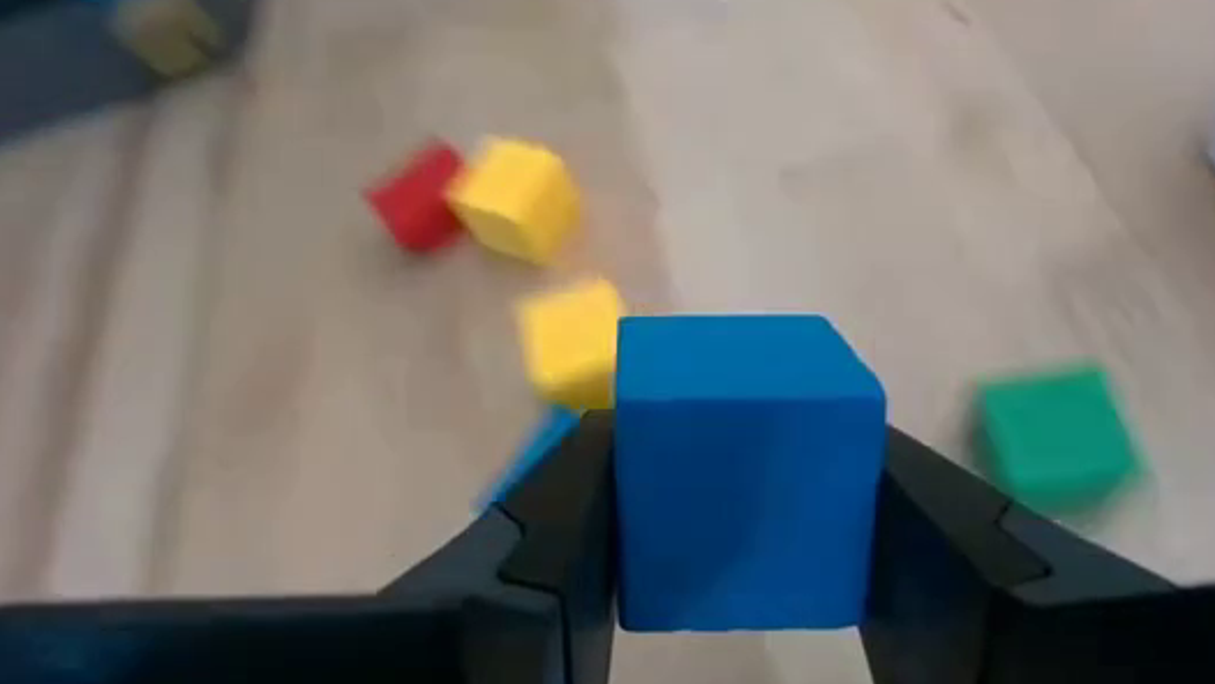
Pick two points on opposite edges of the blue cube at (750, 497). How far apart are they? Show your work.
Actual size: about 3.9 cm
Edges: (750, 317), (750, 629)
Apparent size = 629 - 317 = 312 px
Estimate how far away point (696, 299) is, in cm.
25.2
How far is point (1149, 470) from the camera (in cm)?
19.3
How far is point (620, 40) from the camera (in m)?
0.326
